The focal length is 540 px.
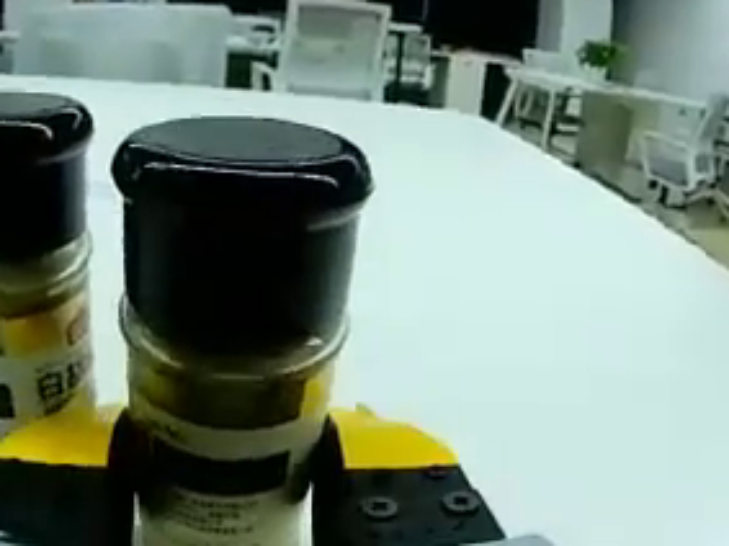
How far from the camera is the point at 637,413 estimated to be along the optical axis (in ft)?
0.74

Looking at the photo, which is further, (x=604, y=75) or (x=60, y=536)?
(x=604, y=75)

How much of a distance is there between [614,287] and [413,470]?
301 millimetres

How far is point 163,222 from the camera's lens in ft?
0.24

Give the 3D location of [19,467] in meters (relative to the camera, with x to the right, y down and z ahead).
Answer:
(-0.055, 0.037, 0.076)

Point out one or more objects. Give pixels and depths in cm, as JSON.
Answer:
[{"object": "white table", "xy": [622, 361], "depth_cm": 26.4}, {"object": "small black-capped spice bottle", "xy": [233, 307], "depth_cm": 7.9}]

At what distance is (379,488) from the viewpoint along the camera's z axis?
0.295ft

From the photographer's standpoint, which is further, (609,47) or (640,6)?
(640,6)

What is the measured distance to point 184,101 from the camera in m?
0.77

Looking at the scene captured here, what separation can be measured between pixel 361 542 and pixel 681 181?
326.3cm

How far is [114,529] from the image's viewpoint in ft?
0.26

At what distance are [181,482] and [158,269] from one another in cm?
4.2

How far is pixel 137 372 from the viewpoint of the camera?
3.36 inches

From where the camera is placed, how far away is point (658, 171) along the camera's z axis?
2883mm

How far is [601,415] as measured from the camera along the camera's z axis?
0.22 m

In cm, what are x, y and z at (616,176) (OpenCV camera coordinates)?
(174.9, -54.9, 340.5)
